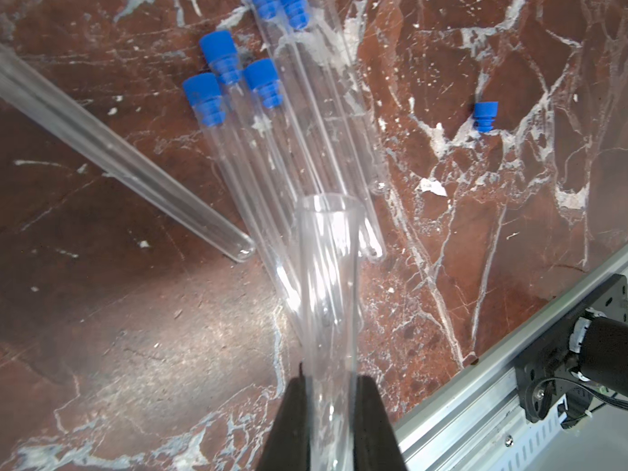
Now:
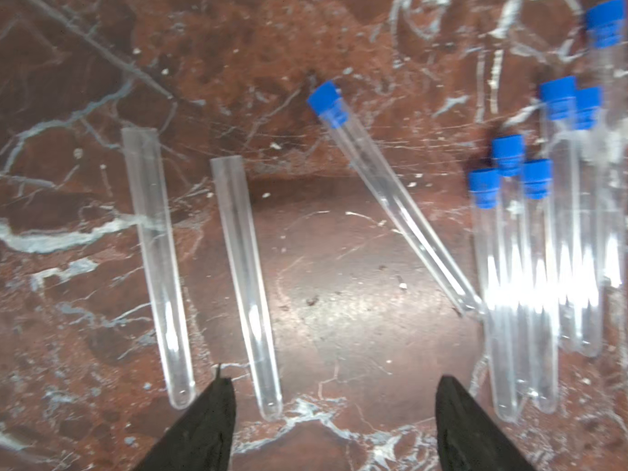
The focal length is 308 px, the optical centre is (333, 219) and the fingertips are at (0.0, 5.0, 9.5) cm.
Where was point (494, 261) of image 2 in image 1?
[256, 188]
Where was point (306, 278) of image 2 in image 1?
out of view
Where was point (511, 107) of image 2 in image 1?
[219, 8]
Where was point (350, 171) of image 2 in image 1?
out of view
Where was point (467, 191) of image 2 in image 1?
[191, 110]
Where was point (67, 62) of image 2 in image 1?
out of view
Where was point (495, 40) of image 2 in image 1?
out of view
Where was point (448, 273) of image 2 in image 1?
[200, 215]
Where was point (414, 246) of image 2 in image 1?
[140, 190]
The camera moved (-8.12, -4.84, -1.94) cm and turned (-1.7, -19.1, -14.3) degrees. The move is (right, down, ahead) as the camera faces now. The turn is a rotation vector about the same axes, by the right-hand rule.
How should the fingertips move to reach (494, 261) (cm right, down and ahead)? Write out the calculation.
Match in image 1: (256, 188)
Lens distortion: small
Corrected for the turn = (256, 188) rotated by (1.7, 19.1, 14.3) degrees = (370, 174)
Parallax in x = 370 - 494 = -124 px
Pixels from centre = 370 - 333 = 37 px
Depth = (focal length * move right - pixels from centre * move ahead) / parallax = (308 * (-8.12) - 37 * (-1.94)) / (-124) = (-2500.96 - (-71.78)) / (-124) = -2429.18 / (-124) = 19.6 cm
Right of the camera: about 10.3 cm
Down from the camera: about 2.5 cm
From the fingertips = (right, down, depth) - fingertips = (10.3, 2.5, 19.6) - (0.0, 5.0, 9.5) = (10.3, -2.5, 10.1) cm
If I closed now, would that point be between the fingertips? no
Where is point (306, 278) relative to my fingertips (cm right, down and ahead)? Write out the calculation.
Match in image 1: out of view, so can't triangulate
Depth by eye: about 18.3 cm
Right of the camera: about -1.6 cm
Down from the camera: about 3.3 cm
From the fingertips = (right, down, depth) - fingertips = (-1.6, 3.3, 18.3) - (0.0, 5.0, 9.5) = (-1.6, -1.7, 8.8) cm
If I closed now, would that point be between the fingertips? no
